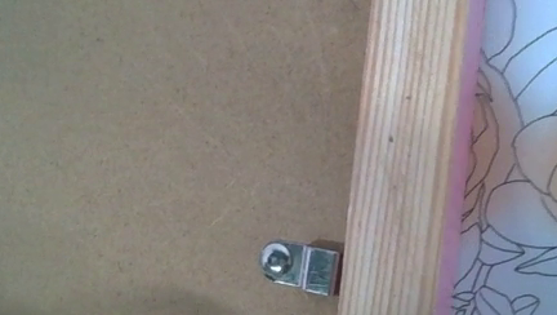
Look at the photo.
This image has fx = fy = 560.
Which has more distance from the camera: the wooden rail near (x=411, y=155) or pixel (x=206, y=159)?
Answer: pixel (x=206, y=159)
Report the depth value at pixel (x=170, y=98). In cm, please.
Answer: 11 centimetres
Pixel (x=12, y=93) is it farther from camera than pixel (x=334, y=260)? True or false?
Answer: true
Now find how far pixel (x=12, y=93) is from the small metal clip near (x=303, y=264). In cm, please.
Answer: 8 centimetres
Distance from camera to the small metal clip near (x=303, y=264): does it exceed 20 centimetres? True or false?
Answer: false
